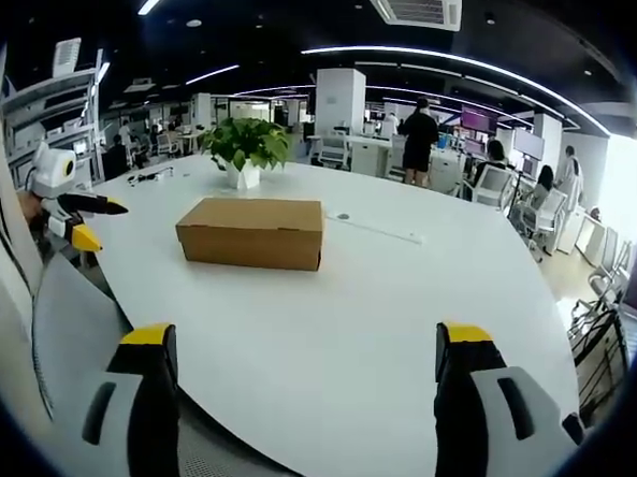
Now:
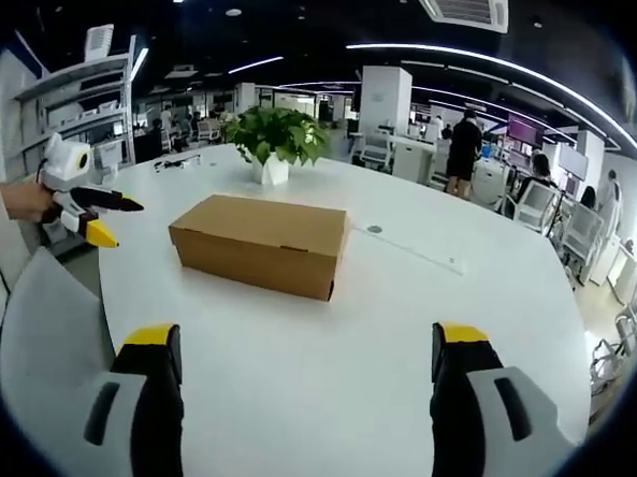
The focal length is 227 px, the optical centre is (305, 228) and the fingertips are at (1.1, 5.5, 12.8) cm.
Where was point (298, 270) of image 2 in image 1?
[290, 247]
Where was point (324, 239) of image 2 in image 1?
[310, 221]
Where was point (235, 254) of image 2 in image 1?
[238, 240]
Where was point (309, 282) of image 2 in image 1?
[300, 256]
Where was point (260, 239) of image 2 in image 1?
[257, 225]
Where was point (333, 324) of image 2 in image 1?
[324, 287]
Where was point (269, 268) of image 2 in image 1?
[263, 249]
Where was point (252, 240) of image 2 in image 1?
[251, 227]
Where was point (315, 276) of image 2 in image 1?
[304, 250]
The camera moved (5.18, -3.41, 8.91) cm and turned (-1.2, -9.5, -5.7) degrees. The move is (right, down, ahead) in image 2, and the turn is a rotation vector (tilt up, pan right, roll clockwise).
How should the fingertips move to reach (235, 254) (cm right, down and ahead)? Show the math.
Match in image 1: (238, 240)
Lens distortion: small
With the camera's turn undone = (238, 240) rotated by (1.2, 9.5, 5.7) degrees = (277, 230)
Shift in x = 277 - 235 = 42 px
Pixels from centre = 277 - 305 = -28 px
Depth = (focal length * move right - pixels from centre * move ahead) / shift = (227 * 5.18 - (-28) * 8.91) / 42 = (1175.86 - (-249.48)) / 42 = 1425.34 / 42 = 33.9 cm
Right of the camera ≈ -10.9 cm
Down from the camera ≈ 4.0 cm
From the fingertips = (right, down, depth) - fingertips = (-10.9, 4.0, 33.9) - (1.1, 5.5, 12.8) = (-12.0, -1.5, 21.1) cm
Between the fingers? no
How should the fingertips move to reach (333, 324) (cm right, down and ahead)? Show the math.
Match in image 1: (324, 287)
Lens distortion: too large to triangulate
Depth ≈ 30.4 cm
Right of the camera ≈ 4.0 cm
Down from the camera ≈ 13.9 cm
From the fingertips = (right, down, depth) - fingertips = (4.0, 13.9, 30.4) - (1.1, 5.5, 12.8) = (2.9, 8.4, 17.6) cm
Between the fingers? no
